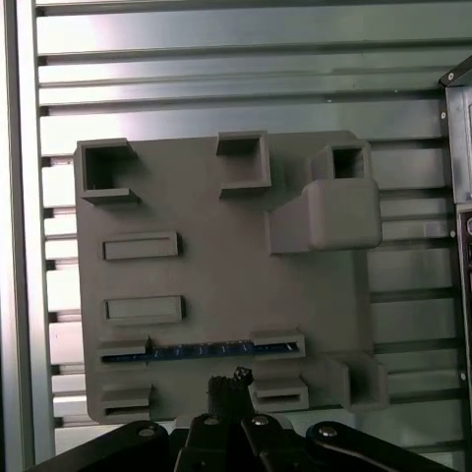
Prompt: In this picture, how far from the camera is the grey holder block seen at (357, 378)? Use mm. Digits only.
Response: 273

Prompt: Estimate the grey holder block seen at (357, 378)'s real width, not how big it looks in the image. Use mm. Digits only.
Response: 38

